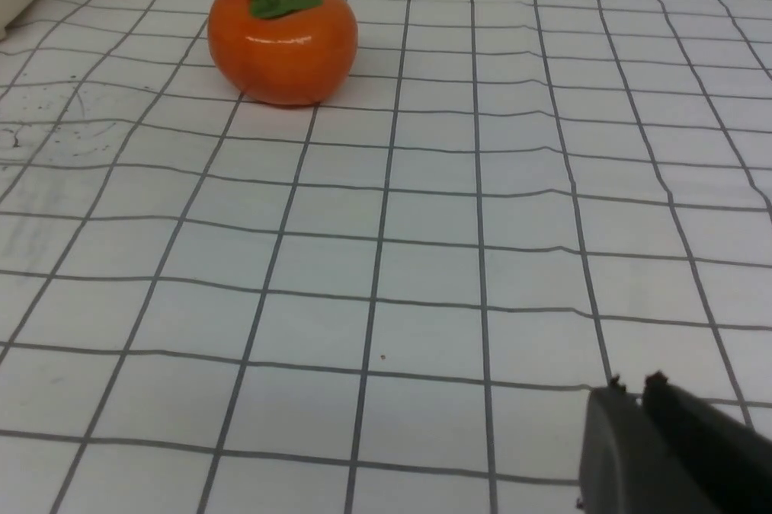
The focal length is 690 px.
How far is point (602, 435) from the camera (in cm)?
9.5
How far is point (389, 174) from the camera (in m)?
0.366
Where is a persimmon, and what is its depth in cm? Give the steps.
Position in the image: (283, 32)
Endpoints: (209, 44), (357, 44)
Size in the image = 357 - 209 = 148 px
Real size ≈ 8.3 cm
Distance = focal length × real size / size in the image = 690 × 8.3 / 148 = 38.7 cm
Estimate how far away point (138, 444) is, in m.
0.248
